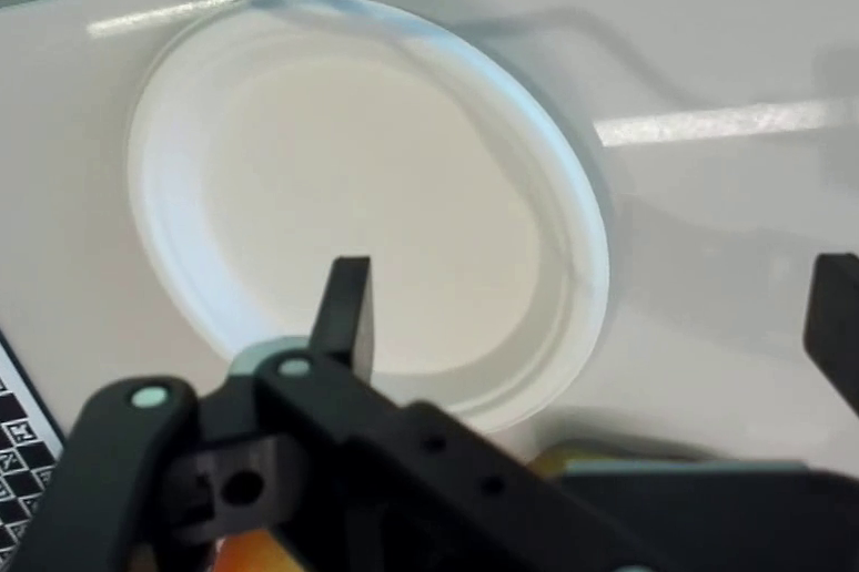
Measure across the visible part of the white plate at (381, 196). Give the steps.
True span ≈ 21.3 cm
Edges: (129, 131), (608, 267)
Span in pixels = √((608 - 129)² + (267 - 131)²) = 498 px
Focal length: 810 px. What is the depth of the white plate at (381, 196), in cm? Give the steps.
Depth = focal length · true span / span in pixels = 810 · 21.3 / 498 = 34.6 cm
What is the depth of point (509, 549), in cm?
7.4
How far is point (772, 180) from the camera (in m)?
0.298
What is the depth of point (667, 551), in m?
0.082
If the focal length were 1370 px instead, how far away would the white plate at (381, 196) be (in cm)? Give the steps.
Depth = focal length · true span / span in pixels = 1370 · 21.3 / 498 = 58.6 cm
